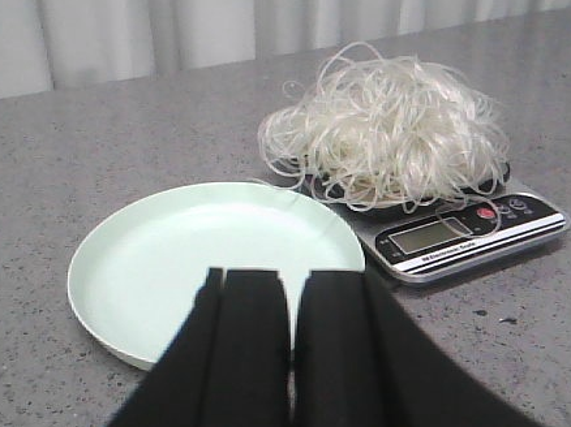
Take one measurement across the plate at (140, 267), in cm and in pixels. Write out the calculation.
Real size ≈ 18.3 cm
Edges: (70, 297), (355, 236)
Size in pixels = √((355 − 70)² + (297 − 236)²) = 291 px
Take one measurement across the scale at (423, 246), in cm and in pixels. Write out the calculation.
Real size ≈ 14.9 cm
Edges: (365, 247), (569, 217)
Size in pixels = √((569 − 365)² + (247 − 217)²) = 206 px
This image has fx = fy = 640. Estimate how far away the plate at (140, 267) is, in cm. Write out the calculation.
Distance = focal length × real size / size in pixels = 640 × 18.3 / 291 = 40.2 cm
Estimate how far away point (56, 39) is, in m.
0.70
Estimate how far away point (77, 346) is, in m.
0.37
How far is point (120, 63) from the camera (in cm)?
72.8
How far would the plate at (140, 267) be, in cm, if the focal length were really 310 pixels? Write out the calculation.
Distance = focal length × real size / size in pixels = 310 × 18.3 / 291 = 19.5 cm
